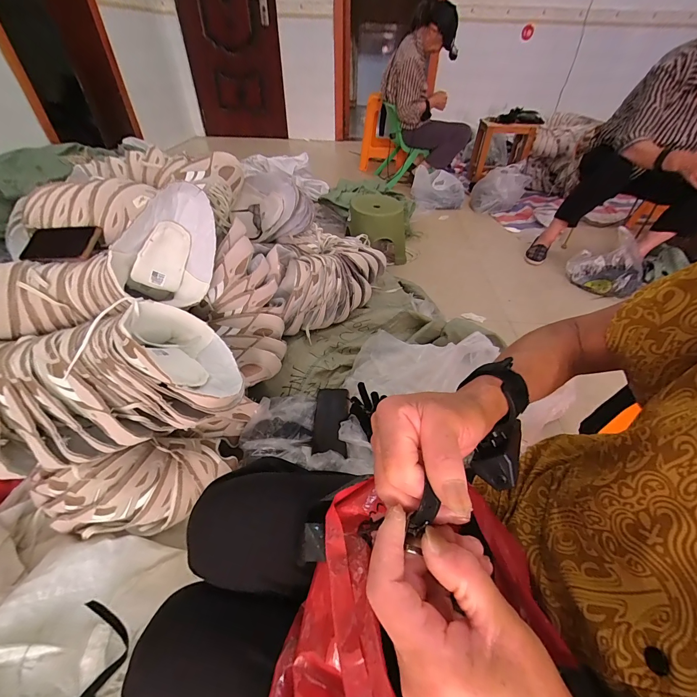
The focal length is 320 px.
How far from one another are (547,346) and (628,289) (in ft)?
4.49

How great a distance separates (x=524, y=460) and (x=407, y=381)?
408mm

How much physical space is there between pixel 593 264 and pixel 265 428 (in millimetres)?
1435

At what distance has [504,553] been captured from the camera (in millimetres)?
263

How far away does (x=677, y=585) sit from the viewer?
193 mm

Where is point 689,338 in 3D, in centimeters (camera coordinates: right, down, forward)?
(24.1, -0.7, 22.9)

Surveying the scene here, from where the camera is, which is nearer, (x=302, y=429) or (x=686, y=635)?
(x=686, y=635)

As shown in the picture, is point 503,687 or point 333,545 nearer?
point 503,687

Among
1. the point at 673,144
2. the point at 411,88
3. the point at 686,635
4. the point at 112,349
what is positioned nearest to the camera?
the point at 686,635

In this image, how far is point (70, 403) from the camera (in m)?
0.53

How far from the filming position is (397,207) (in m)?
1.49

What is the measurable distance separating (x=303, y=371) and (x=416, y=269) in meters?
0.94

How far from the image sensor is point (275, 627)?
0.27 m

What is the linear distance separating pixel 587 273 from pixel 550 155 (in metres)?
1.11

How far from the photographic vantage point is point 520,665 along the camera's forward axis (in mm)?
137

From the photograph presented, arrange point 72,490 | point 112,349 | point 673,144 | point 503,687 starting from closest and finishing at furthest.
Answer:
point 503,687 < point 112,349 < point 72,490 < point 673,144

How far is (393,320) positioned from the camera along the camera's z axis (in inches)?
35.64

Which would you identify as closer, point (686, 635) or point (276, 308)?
point (686, 635)

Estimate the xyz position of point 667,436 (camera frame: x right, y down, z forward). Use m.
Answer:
(0.201, 0.055, 0.204)

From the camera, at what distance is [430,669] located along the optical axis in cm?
13.2

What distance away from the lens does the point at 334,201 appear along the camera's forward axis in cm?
171.3

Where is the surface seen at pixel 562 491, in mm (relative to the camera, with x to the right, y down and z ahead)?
(191, 127, 288)

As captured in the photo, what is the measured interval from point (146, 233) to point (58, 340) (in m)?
0.23
